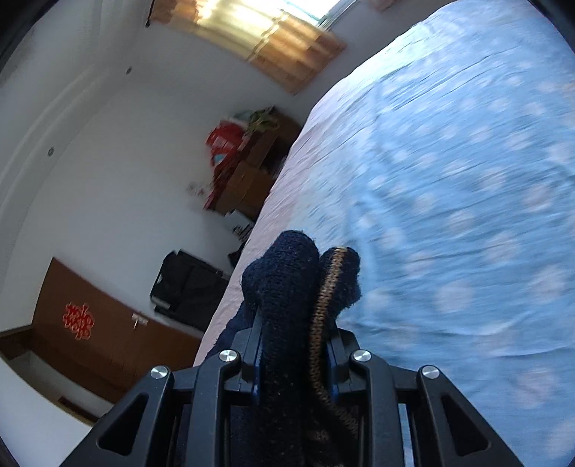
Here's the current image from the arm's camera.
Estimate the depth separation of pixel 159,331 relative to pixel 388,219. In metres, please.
about 1.39 metres
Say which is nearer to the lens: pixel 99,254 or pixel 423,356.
pixel 423,356
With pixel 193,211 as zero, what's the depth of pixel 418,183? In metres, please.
about -1.82 metres
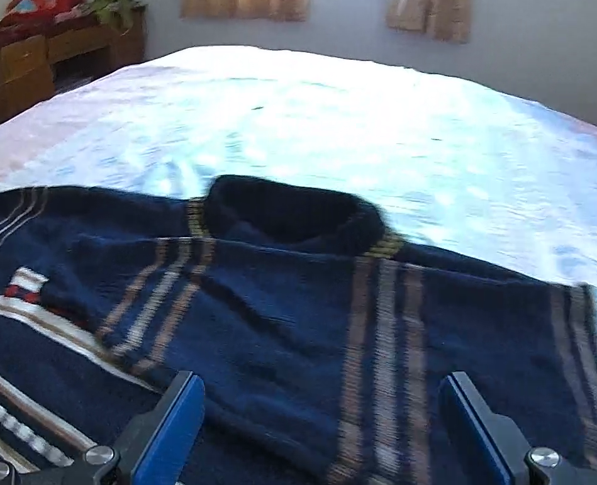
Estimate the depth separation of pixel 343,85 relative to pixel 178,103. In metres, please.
about 0.12 metres
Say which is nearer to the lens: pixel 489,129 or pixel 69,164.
pixel 69,164
